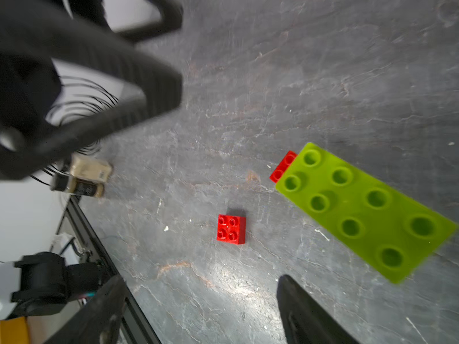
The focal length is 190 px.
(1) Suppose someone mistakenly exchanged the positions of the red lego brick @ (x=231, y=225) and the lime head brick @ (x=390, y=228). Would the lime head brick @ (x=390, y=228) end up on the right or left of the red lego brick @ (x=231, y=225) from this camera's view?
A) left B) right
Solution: A
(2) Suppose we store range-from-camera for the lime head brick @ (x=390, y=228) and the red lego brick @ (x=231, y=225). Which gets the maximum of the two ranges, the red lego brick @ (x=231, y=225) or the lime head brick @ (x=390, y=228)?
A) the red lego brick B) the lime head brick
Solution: A
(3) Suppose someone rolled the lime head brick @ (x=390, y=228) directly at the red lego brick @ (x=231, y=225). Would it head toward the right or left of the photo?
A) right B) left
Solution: B
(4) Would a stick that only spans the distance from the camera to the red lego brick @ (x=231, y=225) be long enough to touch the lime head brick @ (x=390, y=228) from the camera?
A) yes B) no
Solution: A
